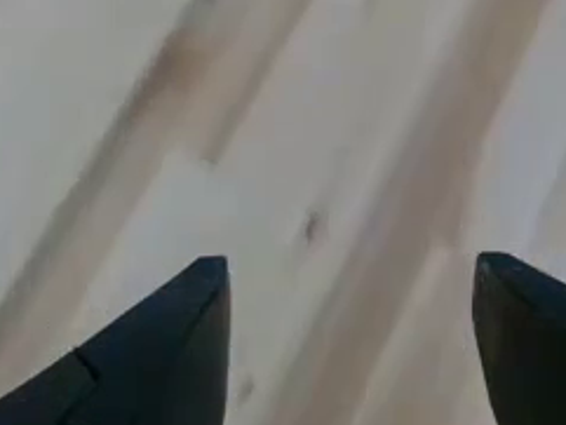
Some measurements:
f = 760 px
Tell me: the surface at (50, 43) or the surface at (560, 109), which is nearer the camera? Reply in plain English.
The surface at (50, 43) is closest.

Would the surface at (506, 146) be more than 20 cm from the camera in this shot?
Yes

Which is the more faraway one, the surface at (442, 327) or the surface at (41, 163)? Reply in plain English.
The surface at (442, 327) is the farther one.

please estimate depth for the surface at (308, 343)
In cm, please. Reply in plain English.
Looks like 34.2 cm.

